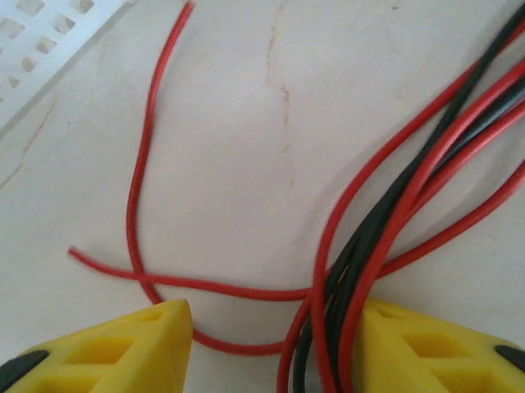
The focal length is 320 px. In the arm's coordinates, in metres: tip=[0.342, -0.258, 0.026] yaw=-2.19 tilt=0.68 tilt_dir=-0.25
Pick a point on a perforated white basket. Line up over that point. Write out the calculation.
Perforated white basket: at (43, 32)
Where the gripper would land: (275, 311)
Offset right in the picture ≈ -0.079 m
Offset up in the picture ≈ 0.099 m
Picture right, in the arm's axes = (cos(yaw), sin(yaw)) = (cos(-2.19), sin(-2.19)) = (-0.580, -0.814)
Picture up, in the arm's axes = (-sin(yaw), cos(yaw)) = (0.814, -0.580)
Move = offset right × picture right + offset up × picture up = -0.079 × (-0.580, -0.814) + 0.099 × (0.814, -0.580) = (0.126, 0.007) m
New position = tip + move = (0.342, -0.258) + (0.126, 0.007) = (0.468, -0.251) m
Length of the move = √(0.126² + 0.007²) = 0.126 m
Already lined up (within 0.02 m)? 0.126 ≥ 0.02, so no
